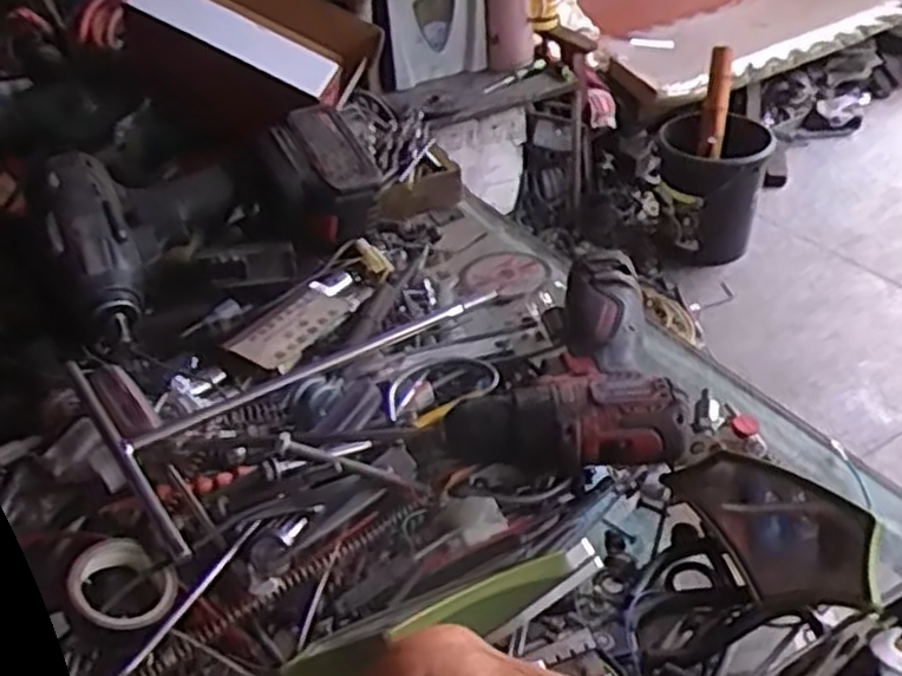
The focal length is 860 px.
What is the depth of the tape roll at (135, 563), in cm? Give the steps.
Opposite edges: (65, 584), (179, 584)
True span ≈ 6.0 cm
Span in pixels = 179 - 65 = 114 px
Depth = focal length * true span / span in pixels = 860 * 6.0 / 114 = 45.3 cm
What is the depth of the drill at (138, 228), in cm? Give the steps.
Opposite edges: (52, 272), (373, 160)
True span ≈ 27.2 cm
Span in pixels = sqrt((373 - 52)^2 + (272 - 160)^2) = 340 px
Depth = focal length * true span / span in pixels = 860 * 27.2 / 340 = 68.8 cm
